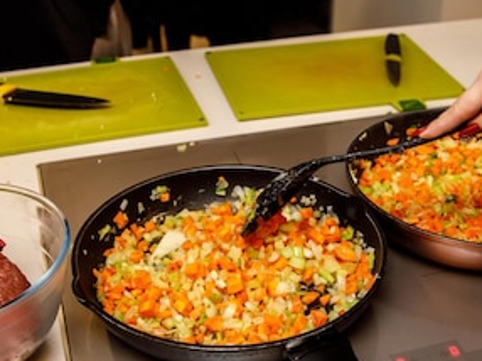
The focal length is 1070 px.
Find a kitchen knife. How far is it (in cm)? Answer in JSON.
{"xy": [16, 93], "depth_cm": 131.9}
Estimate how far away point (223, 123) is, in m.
1.325
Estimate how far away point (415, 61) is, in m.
1.502
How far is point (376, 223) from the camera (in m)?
1.043
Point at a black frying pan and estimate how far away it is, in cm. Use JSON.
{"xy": [297, 351], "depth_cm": 89.9}
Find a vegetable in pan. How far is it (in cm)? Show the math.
Location: (233, 274)
Edges: (95, 277), (371, 264)
Size in pixels = sqrt((371 - 95)**2 + (277 - 264)**2) = 276 px
Real size ~ 26.5 cm
Depth = focal length * real size / size in pixels = 1070 * 26.5 / 276 = 102.7 cm
